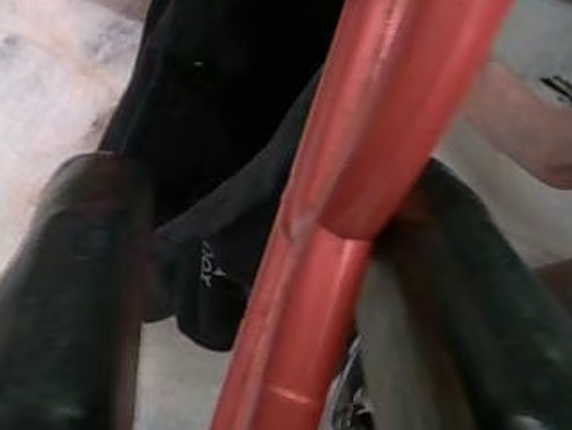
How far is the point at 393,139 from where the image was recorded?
0.074m

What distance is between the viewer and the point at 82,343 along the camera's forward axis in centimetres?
6.1

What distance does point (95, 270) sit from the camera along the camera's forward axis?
6.7cm

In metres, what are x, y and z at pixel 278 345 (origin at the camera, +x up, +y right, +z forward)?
(-0.016, -0.001, 0.090)

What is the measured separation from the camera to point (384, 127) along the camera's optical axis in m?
0.074

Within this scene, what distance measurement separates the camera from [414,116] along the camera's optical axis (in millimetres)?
73

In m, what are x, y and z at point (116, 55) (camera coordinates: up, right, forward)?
(0.204, -0.217, 0.894)

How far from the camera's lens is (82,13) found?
2.988 feet

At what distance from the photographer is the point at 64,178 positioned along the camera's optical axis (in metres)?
0.087

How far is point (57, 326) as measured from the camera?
0.061 metres

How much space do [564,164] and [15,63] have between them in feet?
2.106

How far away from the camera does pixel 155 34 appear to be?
249mm

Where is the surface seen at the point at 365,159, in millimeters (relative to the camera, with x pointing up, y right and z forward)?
(6, 8, 76)
